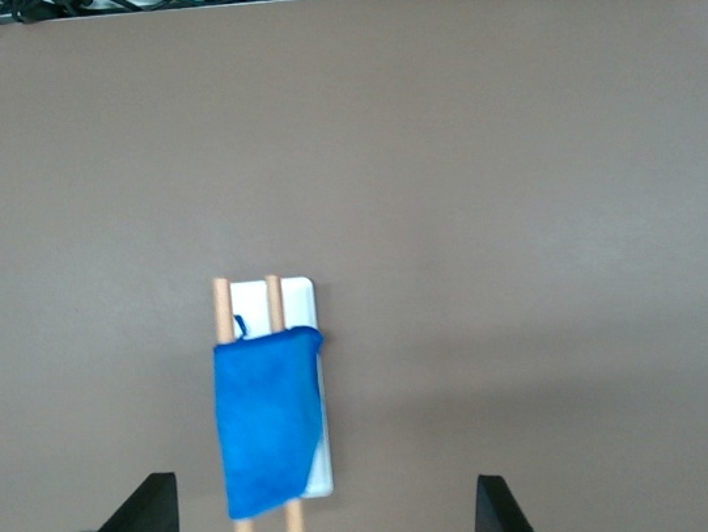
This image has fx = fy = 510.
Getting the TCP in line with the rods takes eleven centimetres left and four centimetres up.
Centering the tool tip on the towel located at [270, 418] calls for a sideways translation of seven centimetres left.
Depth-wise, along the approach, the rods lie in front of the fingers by twenty-seven centimetres.
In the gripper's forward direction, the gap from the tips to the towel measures twenty-eight centimetres.
